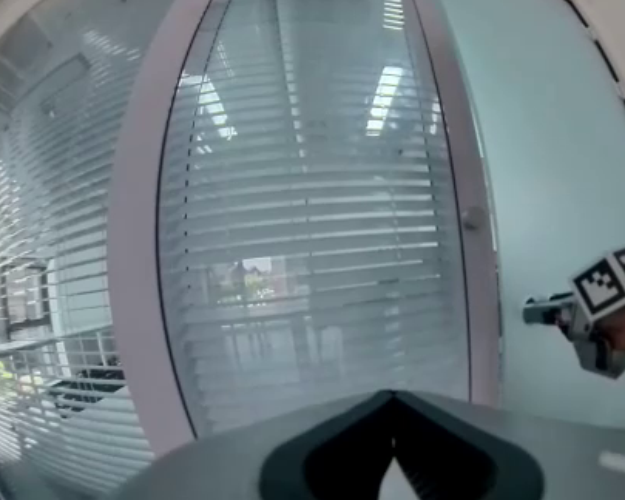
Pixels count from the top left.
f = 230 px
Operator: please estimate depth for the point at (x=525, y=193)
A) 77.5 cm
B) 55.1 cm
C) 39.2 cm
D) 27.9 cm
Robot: D
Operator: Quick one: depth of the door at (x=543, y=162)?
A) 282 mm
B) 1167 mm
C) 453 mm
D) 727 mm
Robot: A
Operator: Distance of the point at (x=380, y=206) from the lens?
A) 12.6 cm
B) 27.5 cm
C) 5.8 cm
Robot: B
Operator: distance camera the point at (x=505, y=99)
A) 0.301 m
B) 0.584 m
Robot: A
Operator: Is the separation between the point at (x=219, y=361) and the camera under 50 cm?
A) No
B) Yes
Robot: B
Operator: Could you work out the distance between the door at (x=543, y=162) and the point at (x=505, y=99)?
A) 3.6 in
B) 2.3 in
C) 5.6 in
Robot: C
